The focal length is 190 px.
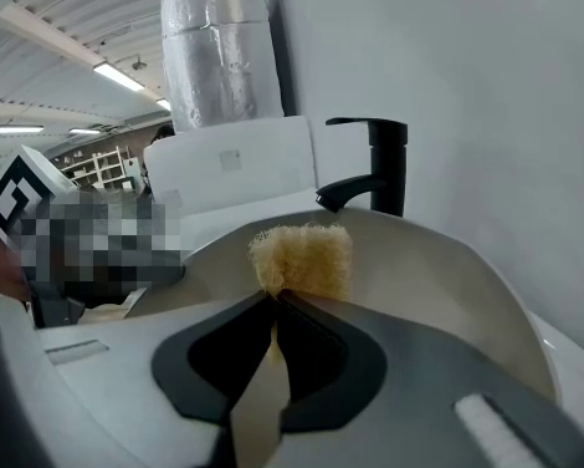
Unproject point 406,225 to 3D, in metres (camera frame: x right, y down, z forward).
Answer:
(0.102, -0.004, 0.155)

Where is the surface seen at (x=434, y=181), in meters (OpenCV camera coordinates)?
(0.203, -0.066, 0.224)

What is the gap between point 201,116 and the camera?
1.479ft

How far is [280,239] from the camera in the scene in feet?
0.387

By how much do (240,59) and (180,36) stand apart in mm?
216

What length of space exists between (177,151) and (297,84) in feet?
1.433

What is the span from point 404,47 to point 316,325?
34.7 centimetres

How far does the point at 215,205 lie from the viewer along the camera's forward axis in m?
0.519

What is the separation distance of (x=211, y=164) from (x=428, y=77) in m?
0.518

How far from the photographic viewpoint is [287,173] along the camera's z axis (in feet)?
1.787

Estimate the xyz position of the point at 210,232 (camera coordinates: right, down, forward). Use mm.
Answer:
(-181, 0, 397)

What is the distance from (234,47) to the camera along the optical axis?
0.380 m

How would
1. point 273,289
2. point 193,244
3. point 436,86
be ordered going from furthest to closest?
point 193,244
point 436,86
point 273,289

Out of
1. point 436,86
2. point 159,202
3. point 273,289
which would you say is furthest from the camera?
point 159,202

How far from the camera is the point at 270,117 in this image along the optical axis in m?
0.511

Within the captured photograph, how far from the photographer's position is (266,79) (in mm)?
454

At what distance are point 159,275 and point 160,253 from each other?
0.024m

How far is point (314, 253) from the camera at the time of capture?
0.122 metres

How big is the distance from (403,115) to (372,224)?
20.0 cm

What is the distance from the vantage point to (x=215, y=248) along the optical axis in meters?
0.205

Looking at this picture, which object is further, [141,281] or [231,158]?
[231,158]

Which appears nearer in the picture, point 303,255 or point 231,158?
point 303,255

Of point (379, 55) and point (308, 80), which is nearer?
point (379, 55)
